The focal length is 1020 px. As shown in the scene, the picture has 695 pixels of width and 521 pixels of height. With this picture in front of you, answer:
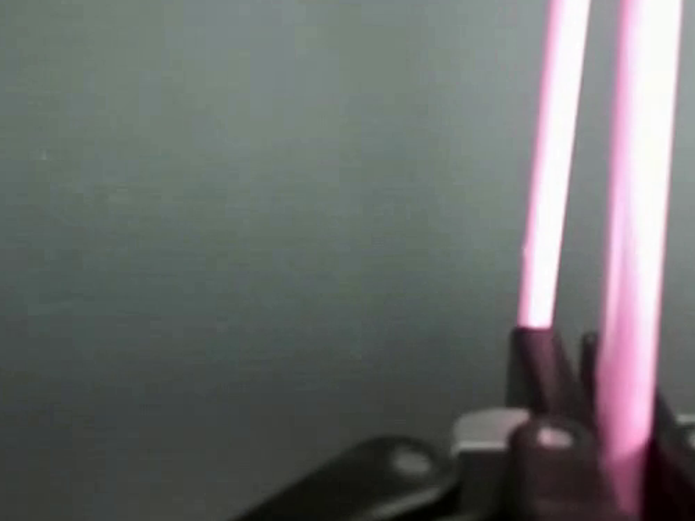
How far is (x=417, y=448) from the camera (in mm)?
122

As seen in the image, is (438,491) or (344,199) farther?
(344,199)

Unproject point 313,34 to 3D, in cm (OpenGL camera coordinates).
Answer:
(-0.9, 6.4, -29.1)

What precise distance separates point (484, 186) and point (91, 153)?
4.55 inches

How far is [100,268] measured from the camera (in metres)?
0.310

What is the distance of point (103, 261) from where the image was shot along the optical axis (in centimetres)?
30.9

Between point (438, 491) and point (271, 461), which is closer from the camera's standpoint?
point (438, 491)

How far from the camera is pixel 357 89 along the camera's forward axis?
0.961 feet

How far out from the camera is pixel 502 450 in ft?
0.433

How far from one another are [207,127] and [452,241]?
0.258 feet

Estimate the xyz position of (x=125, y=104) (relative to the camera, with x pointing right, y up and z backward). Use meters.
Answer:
(-0.064, 0.045, -0.300)

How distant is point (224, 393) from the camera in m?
0.314

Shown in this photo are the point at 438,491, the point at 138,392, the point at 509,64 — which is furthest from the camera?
the point at 138,392

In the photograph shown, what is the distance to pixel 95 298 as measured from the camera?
1.023ft

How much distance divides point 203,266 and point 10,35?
0.086m

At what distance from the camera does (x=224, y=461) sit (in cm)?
31.8

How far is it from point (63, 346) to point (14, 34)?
3.68 inches

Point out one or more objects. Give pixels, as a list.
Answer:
- slim pink hanger [647,88]
